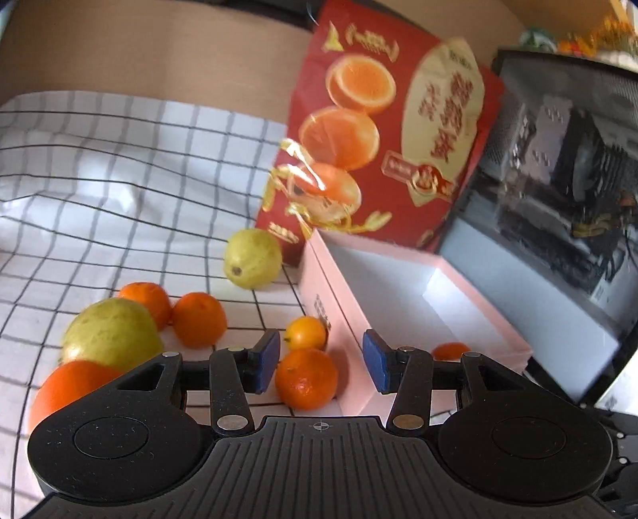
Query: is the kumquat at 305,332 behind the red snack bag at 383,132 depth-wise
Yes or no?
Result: No
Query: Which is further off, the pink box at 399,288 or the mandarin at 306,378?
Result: The pink box
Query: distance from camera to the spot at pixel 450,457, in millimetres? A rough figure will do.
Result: 48 mm
